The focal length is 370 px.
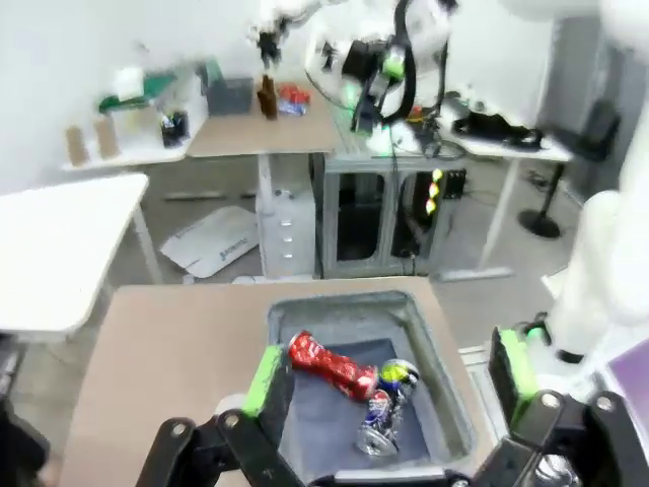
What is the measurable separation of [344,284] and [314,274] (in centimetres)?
127.4

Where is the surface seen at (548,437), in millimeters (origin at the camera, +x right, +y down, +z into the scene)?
(56, 48, 72)

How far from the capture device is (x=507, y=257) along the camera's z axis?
2.06 metres

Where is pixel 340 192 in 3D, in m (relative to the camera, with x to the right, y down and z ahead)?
(0.069, -0.256, 1.650)

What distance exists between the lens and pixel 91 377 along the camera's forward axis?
18.35 inches

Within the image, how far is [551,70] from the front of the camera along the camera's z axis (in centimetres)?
260.9

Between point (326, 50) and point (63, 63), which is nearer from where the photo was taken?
point (326, 50)

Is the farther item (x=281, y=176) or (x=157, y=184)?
(x=157, y=184)

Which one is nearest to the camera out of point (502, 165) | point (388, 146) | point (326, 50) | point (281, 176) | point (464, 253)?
point (326, 50)

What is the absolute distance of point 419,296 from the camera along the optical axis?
0.65 meters

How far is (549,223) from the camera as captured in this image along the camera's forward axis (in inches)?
91.03

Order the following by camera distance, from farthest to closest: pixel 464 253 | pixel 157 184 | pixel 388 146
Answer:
pixel 157 184, pixel 464 253, pixel 388 146

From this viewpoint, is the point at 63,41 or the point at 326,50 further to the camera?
the point at 63,41

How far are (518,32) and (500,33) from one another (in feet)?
0.63

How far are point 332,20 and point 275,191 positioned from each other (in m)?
1.55

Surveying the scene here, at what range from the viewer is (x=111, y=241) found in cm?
74.9

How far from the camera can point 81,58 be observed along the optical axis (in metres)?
1.71

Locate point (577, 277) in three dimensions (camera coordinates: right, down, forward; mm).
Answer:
(390, 44, 473)

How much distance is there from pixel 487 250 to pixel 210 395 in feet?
5.53

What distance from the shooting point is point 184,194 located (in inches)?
98.91

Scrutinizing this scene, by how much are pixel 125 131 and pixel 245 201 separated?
3.628 feet

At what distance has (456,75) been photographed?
260.1cm

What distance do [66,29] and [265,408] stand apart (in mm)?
2497
